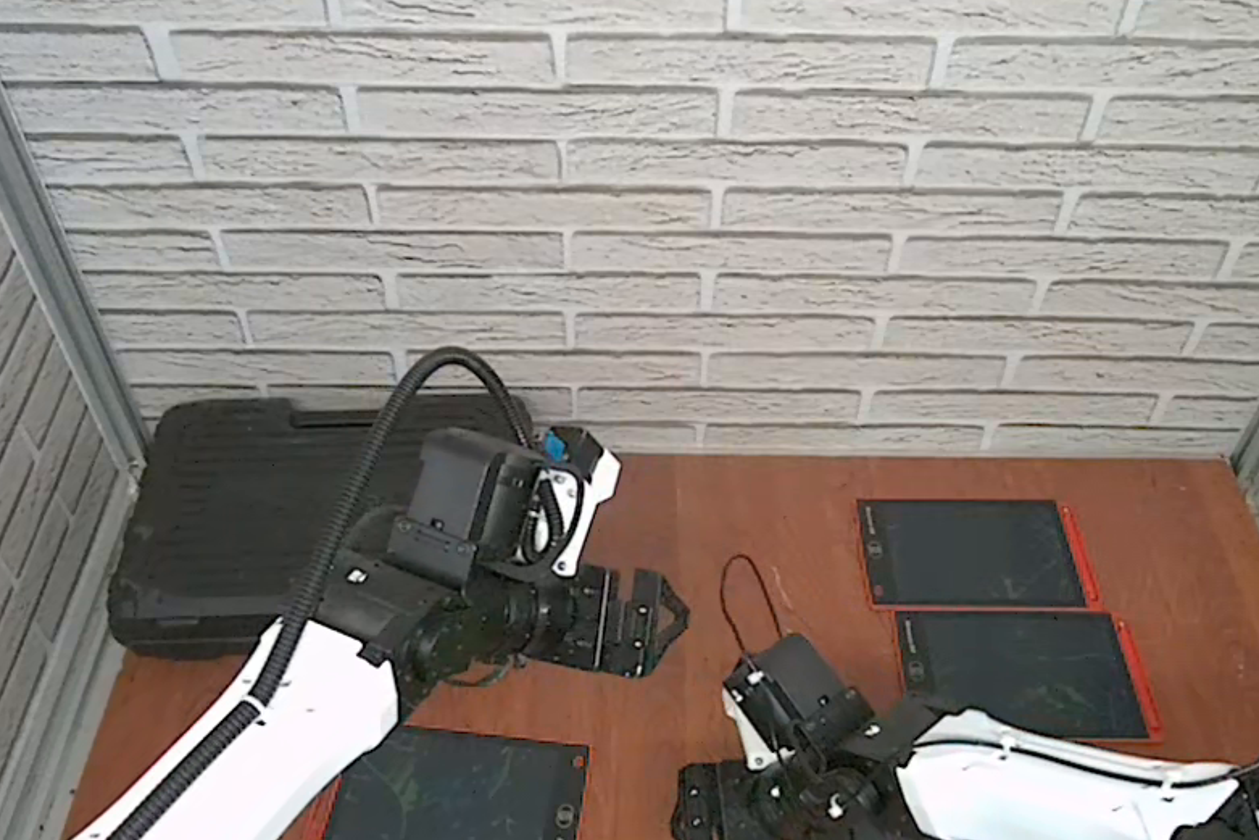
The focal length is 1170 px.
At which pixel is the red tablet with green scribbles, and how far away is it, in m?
(1087, 668), 1.072 m
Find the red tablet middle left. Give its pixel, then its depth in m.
(508, 815), 0.967 m
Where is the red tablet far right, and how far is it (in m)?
(918, 548), 1.158 m
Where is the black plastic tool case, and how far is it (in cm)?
(236, 507), 108.7 cm
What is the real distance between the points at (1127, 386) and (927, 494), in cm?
23.0
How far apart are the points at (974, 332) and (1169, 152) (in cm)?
23.2
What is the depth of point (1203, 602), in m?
1.121
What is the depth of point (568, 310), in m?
1.135
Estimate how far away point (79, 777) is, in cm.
99.2
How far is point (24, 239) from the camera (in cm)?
102.7
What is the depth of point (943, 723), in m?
0.672
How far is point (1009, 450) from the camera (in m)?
1.272
